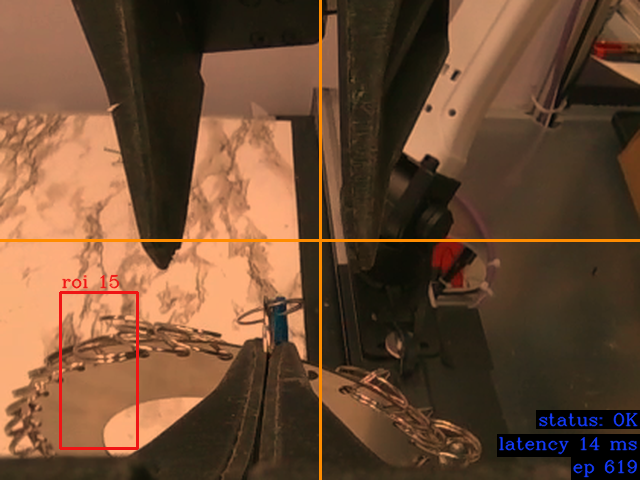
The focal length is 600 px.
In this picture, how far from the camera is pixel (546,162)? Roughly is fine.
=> Estimated at 29 in.
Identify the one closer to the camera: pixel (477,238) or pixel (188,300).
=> That would be pixel (188,300).
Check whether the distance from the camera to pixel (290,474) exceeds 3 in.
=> No.
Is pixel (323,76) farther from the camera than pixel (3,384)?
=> Yes.
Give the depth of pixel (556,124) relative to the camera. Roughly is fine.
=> It's 31 in away.
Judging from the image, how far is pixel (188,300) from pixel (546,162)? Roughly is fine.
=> Just about 18 in.
